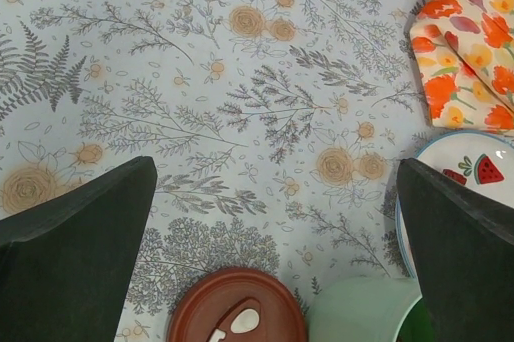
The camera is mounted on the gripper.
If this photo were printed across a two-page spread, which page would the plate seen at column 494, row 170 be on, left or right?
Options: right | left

right

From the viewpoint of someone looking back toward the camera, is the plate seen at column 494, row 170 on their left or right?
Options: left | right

left

